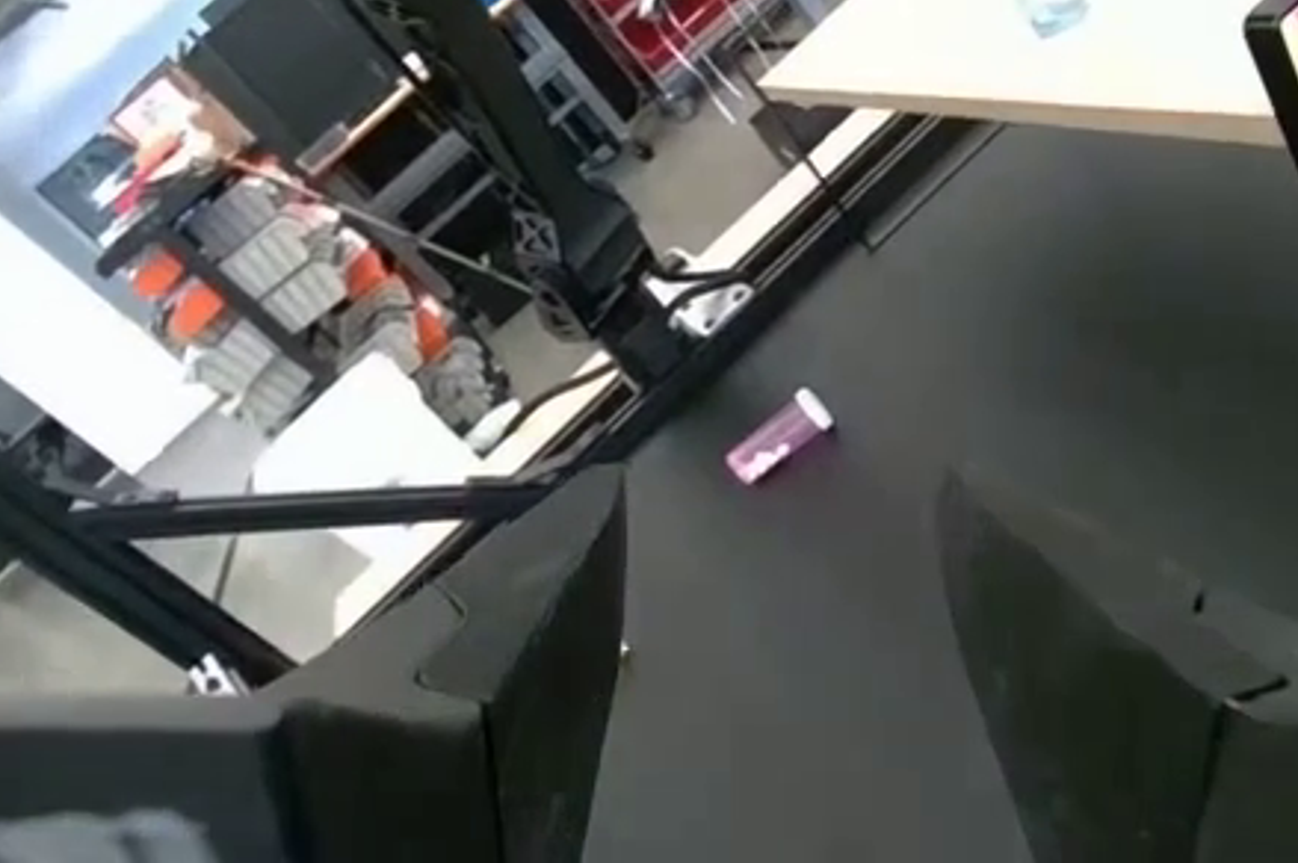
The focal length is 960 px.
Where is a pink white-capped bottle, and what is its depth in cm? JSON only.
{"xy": [796, 424], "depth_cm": 56.0}
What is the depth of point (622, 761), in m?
0.473
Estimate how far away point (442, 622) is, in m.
0.067
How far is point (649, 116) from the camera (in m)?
4.262
